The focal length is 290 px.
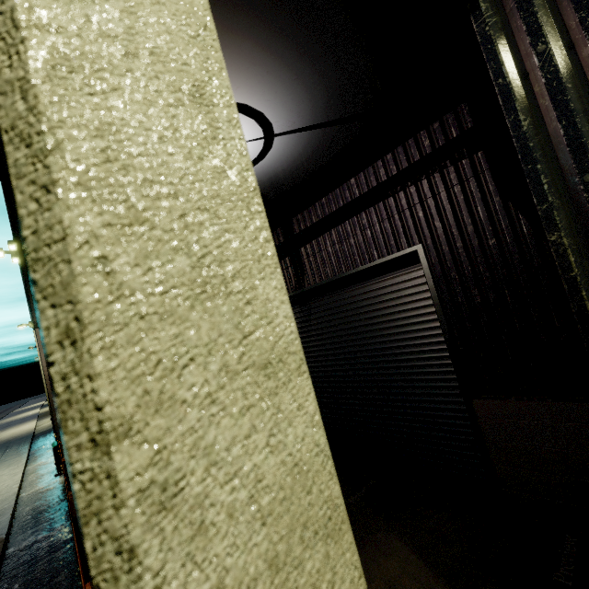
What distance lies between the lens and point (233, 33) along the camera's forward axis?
1.89 meters

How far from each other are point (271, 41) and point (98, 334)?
2.50 metres

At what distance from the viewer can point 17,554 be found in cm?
652

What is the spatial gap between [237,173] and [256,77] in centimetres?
245

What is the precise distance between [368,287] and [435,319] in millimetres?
1185

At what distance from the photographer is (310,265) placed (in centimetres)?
553

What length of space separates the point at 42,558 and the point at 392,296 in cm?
880

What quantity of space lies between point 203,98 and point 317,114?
298 cm

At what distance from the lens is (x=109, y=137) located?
10.7 inches

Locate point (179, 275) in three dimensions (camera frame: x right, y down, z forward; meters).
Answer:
(-0.11, -0.02, 0.28)

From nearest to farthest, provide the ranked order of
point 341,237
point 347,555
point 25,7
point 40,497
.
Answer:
point 25,7
point 347,555
point 341,237
point 40,497

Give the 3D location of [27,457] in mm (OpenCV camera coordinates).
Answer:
(-13766, 8411, 15164)

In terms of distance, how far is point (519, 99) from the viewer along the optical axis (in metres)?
1.49

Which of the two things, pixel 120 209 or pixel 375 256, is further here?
pixel 375 256

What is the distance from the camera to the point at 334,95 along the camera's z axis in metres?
2.68

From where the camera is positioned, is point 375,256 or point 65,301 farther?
point 375,256

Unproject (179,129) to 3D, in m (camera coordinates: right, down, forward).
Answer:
(-0.13, -0.18, 0.32)

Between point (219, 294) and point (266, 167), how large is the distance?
3.63 metres

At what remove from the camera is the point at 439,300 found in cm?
386

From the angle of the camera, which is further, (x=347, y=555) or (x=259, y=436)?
(x=347, y=555)

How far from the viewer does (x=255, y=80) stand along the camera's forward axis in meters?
2.29

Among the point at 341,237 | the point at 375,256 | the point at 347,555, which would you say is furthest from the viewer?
the point at 341,237

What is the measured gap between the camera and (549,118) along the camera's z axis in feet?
4.67
